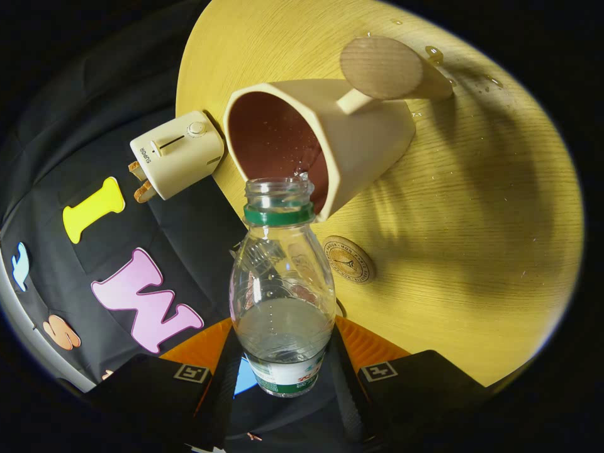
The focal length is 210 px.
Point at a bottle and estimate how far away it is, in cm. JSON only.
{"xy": [280, 282], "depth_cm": 8.7}
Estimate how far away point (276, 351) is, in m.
0.091
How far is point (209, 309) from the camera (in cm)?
59.8
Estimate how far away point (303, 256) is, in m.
0.090
